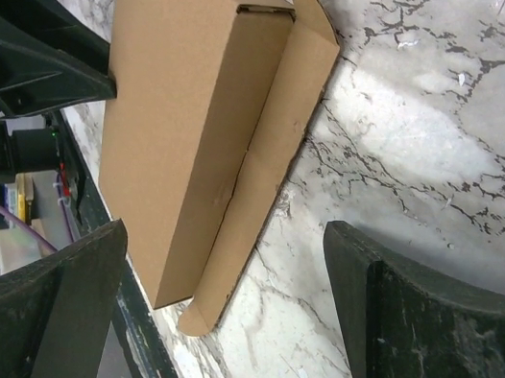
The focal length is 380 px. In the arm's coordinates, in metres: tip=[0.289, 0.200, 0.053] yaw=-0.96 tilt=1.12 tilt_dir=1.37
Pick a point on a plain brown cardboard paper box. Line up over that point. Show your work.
Plain brown cardboard paper box: pixel (219, 68)
Spot straight below the gripper: (299, 210)
Offset right in the image ≈ -0.012 m
Offset up in the image ≈ 0.062 m
Image right, in the arm's axes = (cos(yaw), sin(yaw)) = (cos(-0.96), sin(-0.96)) = (0.574, -0.819)
Image up, in the arm's axes = (-sin(yaw), cos(yaw)) = (0.819, 0.574)
Move = offset right × image right + offset up × image up = -0.012 × (0.574, -0.819) + 0.062 × (0.819, 0.574) = (0.044, 0.045) m
Target = tip + move = (0.289, 0.200) + (0.044, 0.045) = (0.333, 0.245) m
Distance to move = √(0.044² + 0.045²) = 0.063 m
Lined up already (within 0.02 m)? 0.063 ≥ 0.02, so no
